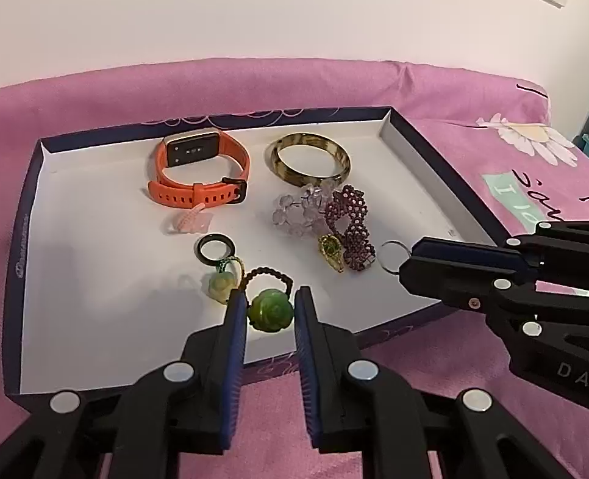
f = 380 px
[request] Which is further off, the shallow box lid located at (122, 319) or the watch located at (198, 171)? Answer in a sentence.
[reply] Ranking the shallow box lid located at (122, 319) and the watch located at (198, 171) by depth, the farther comes out as the watch.
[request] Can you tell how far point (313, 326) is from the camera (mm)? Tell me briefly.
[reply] From the lens, point (313, 326) is about 100 mm away.
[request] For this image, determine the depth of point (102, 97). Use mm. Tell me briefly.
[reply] The camera is separated from point (102, 97) by 272 mm.
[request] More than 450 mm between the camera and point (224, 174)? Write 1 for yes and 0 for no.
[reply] 0
